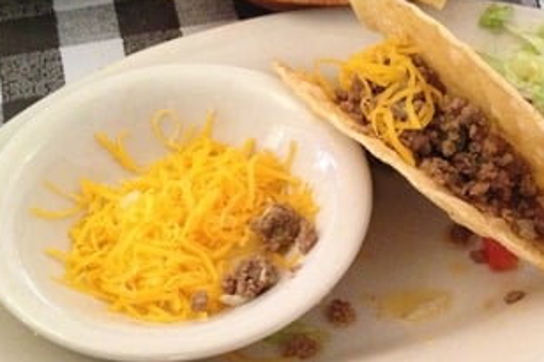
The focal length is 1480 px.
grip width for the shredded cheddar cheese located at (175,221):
3.6 inches
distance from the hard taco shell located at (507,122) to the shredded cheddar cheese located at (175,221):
4.8 inches
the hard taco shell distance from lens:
20.7 inches
